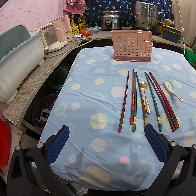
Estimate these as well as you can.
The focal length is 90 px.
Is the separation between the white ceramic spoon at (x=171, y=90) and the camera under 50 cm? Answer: yep
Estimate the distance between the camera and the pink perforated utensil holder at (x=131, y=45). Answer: Somewhere near 33.3 cm.
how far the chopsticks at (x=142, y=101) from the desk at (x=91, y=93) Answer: I'd say 15.8 cm.
